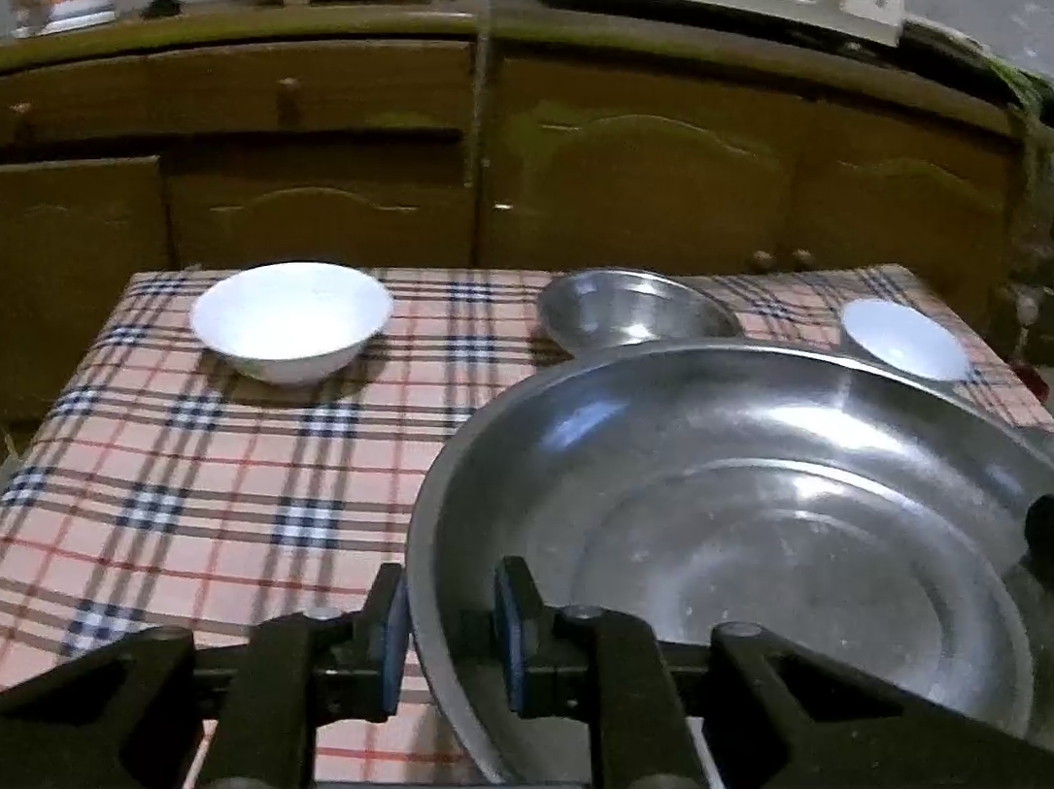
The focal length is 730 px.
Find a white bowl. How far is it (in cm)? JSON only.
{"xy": [293, 320], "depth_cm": 57.9}
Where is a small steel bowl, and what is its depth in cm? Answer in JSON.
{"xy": [606, 308], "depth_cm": 59.6}
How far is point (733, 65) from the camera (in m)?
0.708
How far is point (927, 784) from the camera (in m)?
0.052
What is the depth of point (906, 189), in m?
0.769
